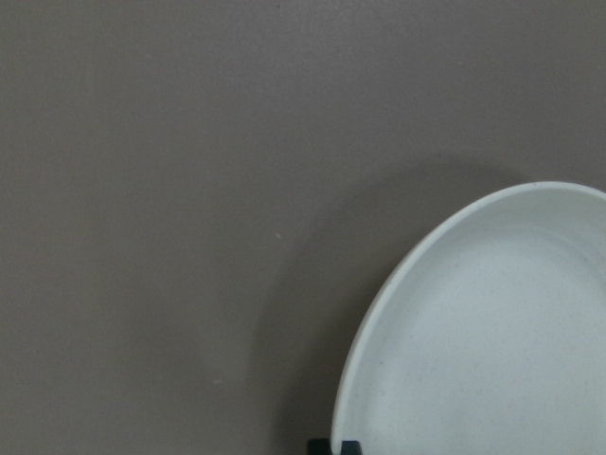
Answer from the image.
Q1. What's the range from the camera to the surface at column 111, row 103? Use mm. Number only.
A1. 154

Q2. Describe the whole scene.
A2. A pale, rounded dish sits at the lower right, cut off by the edge of the photo, on a plain grey-brown surface. A soft shadow falls to the left of it, and a small dark thing pokes in at the bottom edge. The rest of the surface is mostly bare, with a few tiny specks.

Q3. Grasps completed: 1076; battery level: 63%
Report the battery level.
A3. 63%

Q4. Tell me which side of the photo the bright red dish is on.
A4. The dish isn't red but white or pale grey, and it's on the right side of the photo.

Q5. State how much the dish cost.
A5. Can't tell from the photo.

